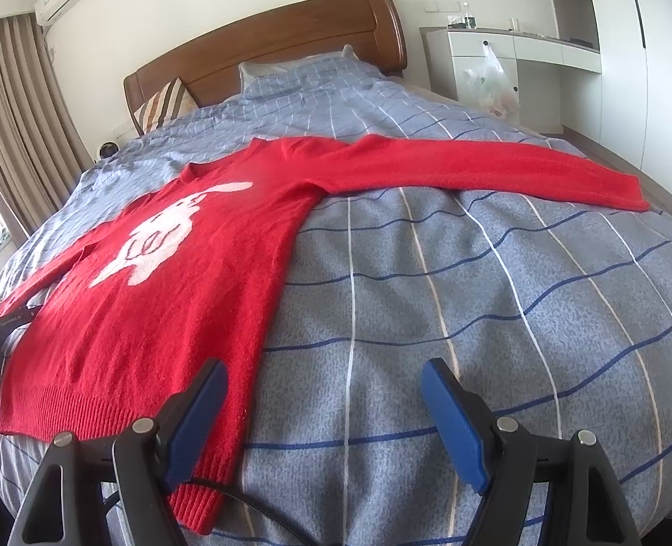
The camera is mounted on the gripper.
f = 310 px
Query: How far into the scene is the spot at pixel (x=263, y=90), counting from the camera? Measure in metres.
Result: Around 1.248 metres.
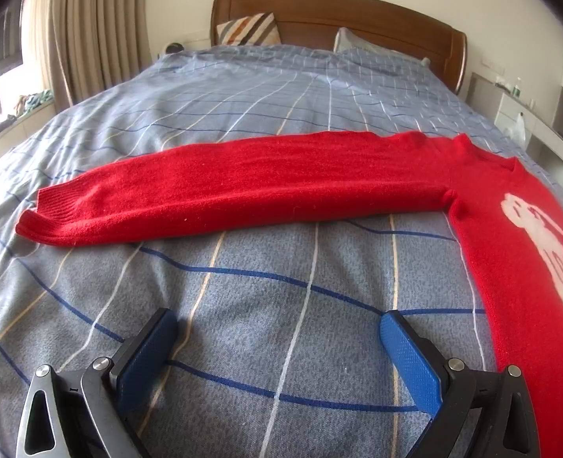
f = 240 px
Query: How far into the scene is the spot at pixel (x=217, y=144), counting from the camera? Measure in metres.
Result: Around 0.185 metres.
